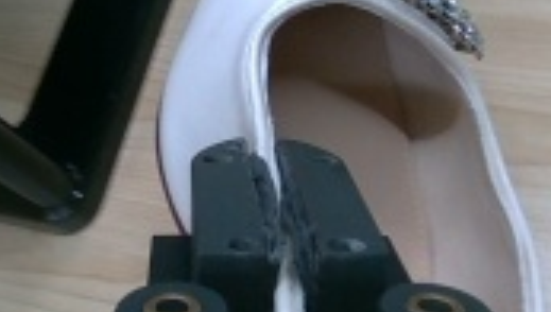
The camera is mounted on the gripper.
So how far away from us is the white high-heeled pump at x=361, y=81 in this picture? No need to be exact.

18 cm

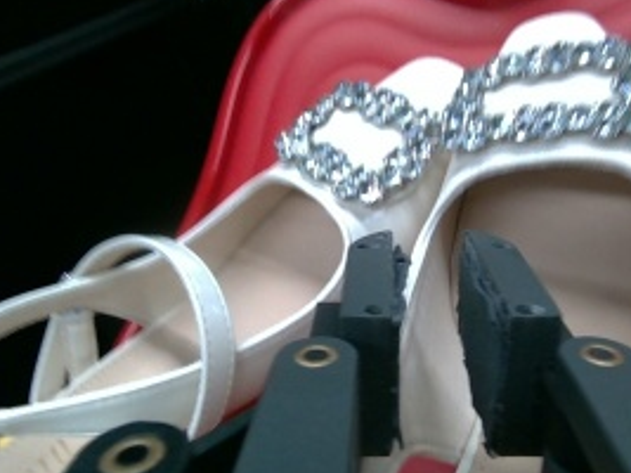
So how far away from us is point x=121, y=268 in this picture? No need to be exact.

18 cm

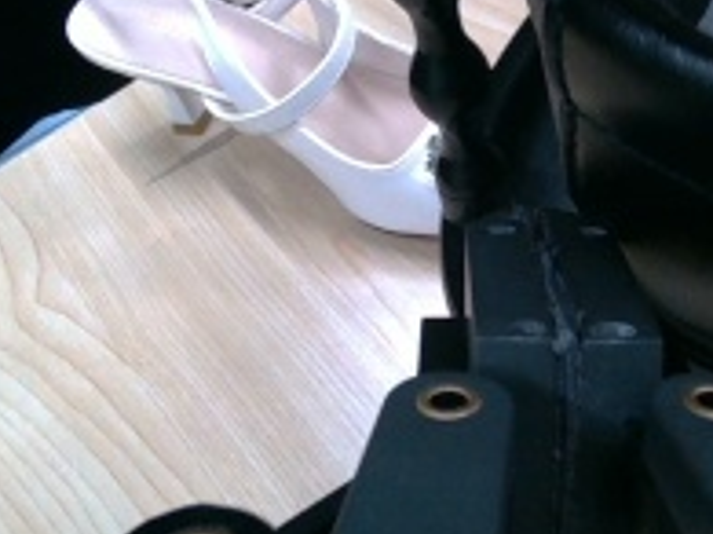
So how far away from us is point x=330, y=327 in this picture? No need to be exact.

31 cm

